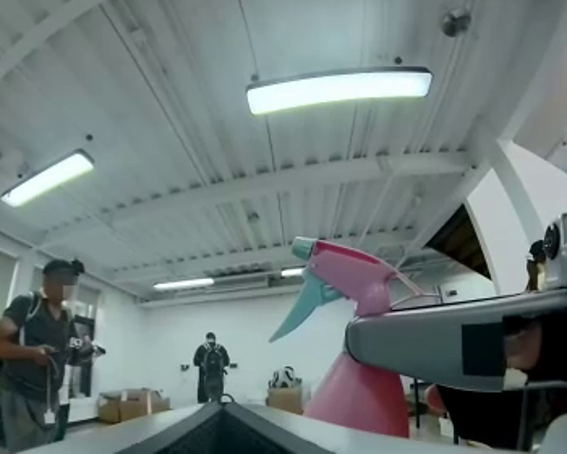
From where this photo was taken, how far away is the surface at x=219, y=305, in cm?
I'd say 488.2 cm.
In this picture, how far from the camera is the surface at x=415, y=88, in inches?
Maybe 60.2 in.
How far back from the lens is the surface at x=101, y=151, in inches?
It's roughly 71.1 in from the lens.
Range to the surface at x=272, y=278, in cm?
Estimated at 490.7 cm.
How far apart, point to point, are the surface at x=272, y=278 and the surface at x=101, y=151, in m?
approx 3.830 m
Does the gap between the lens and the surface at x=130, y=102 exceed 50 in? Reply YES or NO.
YES
